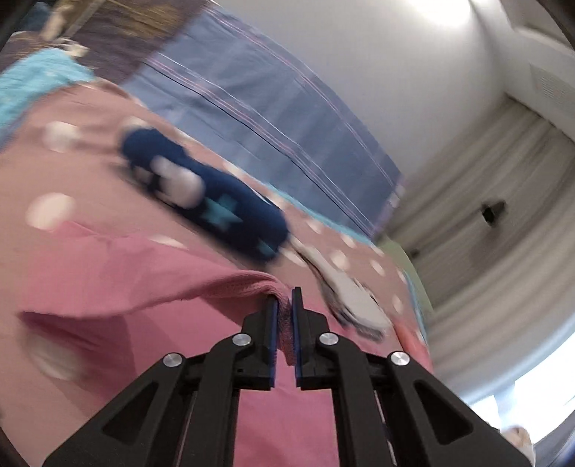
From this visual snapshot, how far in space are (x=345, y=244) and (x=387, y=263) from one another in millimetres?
251

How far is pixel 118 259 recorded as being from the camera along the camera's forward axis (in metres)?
0.138

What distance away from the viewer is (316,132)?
3.133 ft

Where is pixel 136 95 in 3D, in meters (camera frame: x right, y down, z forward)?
(-0.514, -0.473, 0.551)

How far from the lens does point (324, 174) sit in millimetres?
1042

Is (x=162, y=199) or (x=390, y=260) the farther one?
(x=390, y=260)

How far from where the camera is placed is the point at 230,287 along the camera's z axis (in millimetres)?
128

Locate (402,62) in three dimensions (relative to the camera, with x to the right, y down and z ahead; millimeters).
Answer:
(643, -962, 899)

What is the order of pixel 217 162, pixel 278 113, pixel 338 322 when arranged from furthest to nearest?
1. pixel 278 113
2. pixel 217 162
3. pixel 338 322

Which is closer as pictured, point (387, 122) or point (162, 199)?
point (162, 199)

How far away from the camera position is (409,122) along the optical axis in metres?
1.192

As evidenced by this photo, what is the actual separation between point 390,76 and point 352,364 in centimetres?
139.8

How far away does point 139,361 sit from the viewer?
0.168 m

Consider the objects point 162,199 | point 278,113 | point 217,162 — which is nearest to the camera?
point 162,199

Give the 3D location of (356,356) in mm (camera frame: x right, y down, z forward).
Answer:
(23, 41, 67)

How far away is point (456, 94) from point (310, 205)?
135.5 centimetres

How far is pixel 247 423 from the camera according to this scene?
19.5cm

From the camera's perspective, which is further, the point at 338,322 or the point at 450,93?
the point at 450,93

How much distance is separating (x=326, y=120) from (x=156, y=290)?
103.9 centimetres

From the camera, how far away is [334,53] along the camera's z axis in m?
0.848

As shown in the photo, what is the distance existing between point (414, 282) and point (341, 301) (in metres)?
0.938

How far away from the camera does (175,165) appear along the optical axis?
0.319 m

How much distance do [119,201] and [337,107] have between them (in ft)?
3.344
